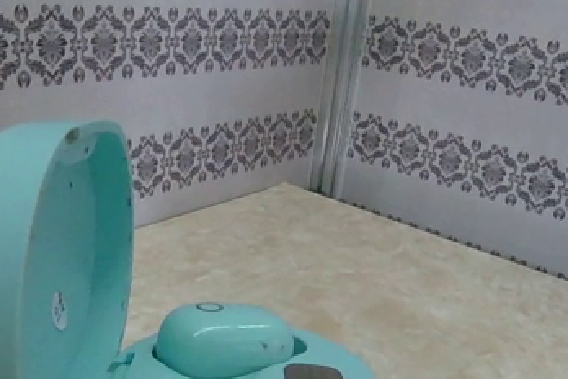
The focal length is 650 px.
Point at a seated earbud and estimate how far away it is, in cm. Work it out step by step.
Pixel: (221, 334)
Edge pixels: (157, 341), (292, 341)
Span in the image = 292 - 157 = 135 px
Real span ≈ 2.1 cm
Depth = focal length × real span / span in the image = 650 × 2.1 / 135 = 10.1 cm
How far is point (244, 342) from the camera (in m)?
0.09
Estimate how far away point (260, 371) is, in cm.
9.3
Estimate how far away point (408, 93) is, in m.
0.86
